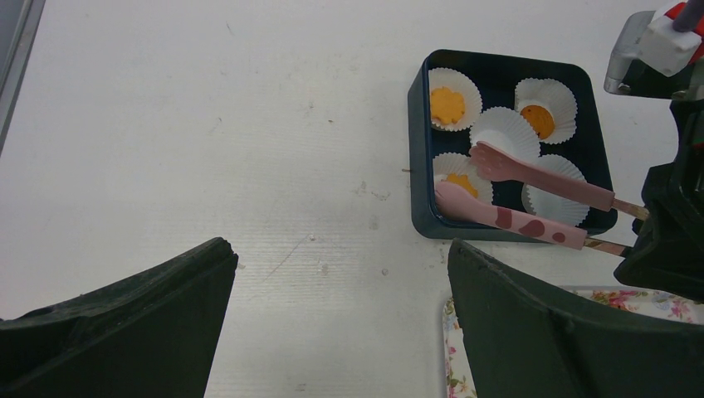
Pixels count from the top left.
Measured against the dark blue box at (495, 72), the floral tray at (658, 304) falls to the right in the image.
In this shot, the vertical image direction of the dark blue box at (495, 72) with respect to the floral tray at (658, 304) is up.
